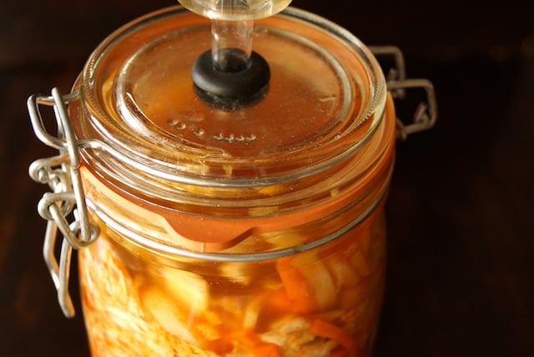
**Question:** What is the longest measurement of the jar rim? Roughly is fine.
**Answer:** around 0.10 m

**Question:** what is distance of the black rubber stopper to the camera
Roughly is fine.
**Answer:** around 0.34 m

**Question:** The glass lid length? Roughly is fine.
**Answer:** around 0.10 m

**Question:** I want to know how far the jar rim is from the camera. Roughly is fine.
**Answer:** around 0.32 m

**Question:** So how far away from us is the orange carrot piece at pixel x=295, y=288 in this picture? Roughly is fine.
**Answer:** around 0.34 m

